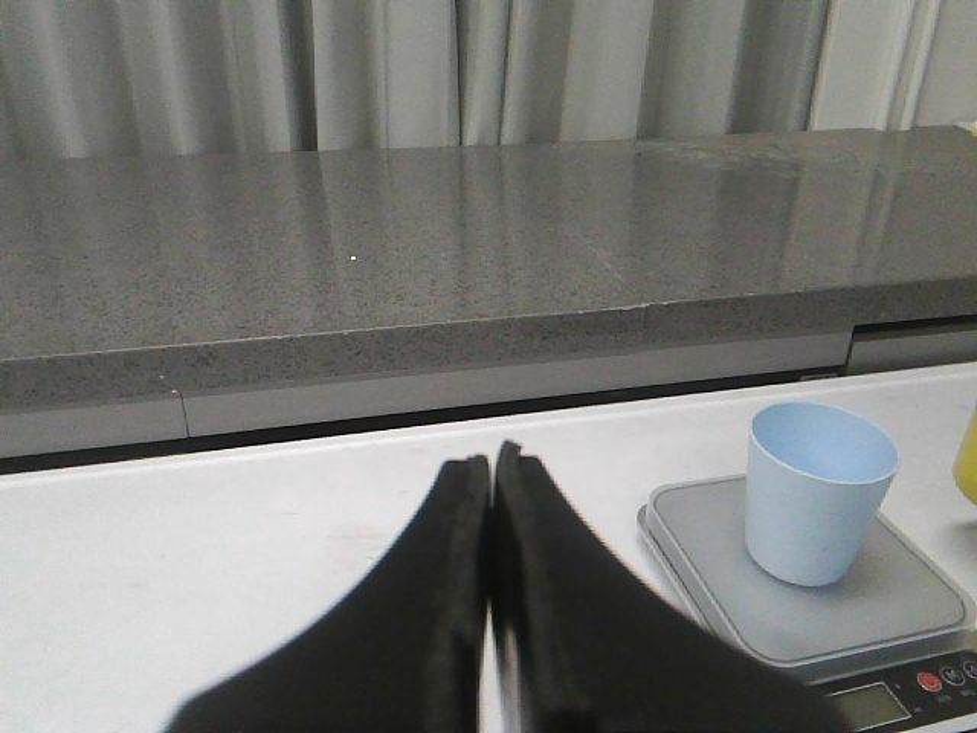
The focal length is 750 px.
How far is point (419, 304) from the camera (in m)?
0.62
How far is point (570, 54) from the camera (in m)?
1.19
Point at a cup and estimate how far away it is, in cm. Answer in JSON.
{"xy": [849, 451], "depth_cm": 41.8}
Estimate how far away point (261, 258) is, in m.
0.71
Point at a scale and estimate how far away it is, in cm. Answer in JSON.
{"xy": [880, 640], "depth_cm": 38.7}
